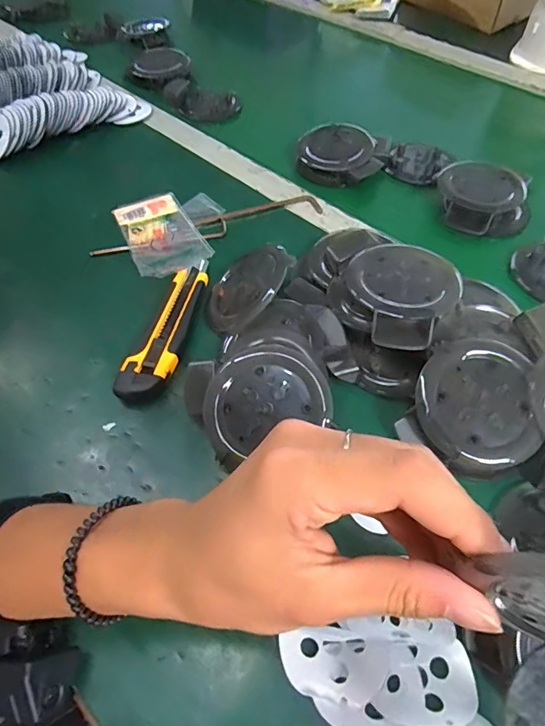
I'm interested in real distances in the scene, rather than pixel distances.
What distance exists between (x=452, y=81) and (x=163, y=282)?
0.681m

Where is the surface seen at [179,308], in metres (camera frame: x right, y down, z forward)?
(-0.082, -0.048, 0.396)

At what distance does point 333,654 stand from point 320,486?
0.538ft

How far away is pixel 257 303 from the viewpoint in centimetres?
35.7

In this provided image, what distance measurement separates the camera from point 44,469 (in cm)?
32.8

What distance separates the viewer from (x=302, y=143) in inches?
21.66

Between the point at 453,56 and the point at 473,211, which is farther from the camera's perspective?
the point at 453,56

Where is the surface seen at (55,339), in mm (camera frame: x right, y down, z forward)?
(-192, -21, 396)

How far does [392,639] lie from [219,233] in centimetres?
37.8

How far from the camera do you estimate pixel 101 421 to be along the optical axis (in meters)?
0.346

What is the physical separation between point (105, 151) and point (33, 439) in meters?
0.382

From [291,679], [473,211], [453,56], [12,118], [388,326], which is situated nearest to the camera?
[291,679]

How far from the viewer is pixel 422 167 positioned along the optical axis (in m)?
0.536

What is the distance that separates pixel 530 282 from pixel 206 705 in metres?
0.429

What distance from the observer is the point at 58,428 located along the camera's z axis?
34.7 centimetres

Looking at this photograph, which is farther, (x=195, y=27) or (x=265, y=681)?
(x=195, y=27)

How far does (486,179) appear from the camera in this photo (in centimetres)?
48.8

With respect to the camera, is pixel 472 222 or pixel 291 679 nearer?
pixel 291 679

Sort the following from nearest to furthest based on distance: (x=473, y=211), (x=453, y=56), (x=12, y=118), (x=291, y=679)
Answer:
(x=291, y=679)
(x=473, y=211)
(x=12, y=118)
(x=453, y=56)

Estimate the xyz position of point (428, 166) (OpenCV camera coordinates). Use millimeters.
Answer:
(186, -234, 535)

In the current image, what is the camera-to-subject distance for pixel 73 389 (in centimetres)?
36.7

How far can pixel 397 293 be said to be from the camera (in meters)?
0.349

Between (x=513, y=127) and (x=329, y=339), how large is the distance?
661mm
